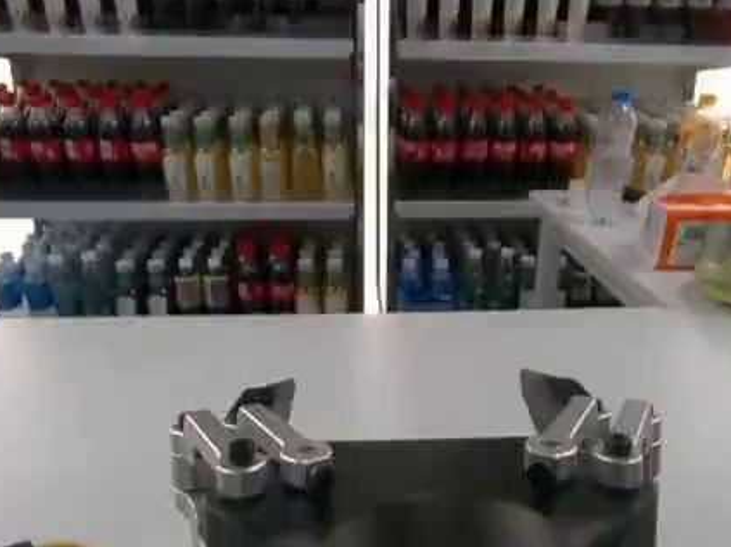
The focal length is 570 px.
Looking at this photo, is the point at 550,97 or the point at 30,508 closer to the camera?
the point at 30,508

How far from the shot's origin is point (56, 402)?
0.477 m

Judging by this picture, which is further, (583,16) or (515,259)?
(515,259)

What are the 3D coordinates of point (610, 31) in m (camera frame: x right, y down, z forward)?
(0.569, -0.561, 1.284)

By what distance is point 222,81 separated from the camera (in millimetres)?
1585

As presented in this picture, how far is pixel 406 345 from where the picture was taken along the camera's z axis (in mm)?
567

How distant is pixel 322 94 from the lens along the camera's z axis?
1616mm

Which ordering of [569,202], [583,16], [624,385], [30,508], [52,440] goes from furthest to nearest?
[583,16] → [569,202] → [624,385] → [52,440] → [30,508]

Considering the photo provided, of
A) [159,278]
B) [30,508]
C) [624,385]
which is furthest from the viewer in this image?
[159,278]

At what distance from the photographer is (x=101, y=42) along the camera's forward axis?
4.039 feet

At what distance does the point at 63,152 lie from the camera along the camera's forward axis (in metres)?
1.305

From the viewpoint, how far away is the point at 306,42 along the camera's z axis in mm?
1225

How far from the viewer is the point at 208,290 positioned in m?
1.399

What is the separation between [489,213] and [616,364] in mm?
843

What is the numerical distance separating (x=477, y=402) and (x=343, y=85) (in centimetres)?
131.4

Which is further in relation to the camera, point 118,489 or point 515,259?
point 515,259

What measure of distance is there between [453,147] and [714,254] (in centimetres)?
68.3

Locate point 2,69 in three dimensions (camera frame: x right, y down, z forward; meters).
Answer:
(-1.000, -0.563, 1.616)

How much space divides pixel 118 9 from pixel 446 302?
0.982m

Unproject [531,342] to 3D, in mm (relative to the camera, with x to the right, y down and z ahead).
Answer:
(168, 70, 571)

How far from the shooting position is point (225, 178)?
133.6 centimetres

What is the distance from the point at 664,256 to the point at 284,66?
1175mm

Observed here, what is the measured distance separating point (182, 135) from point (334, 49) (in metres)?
0.395
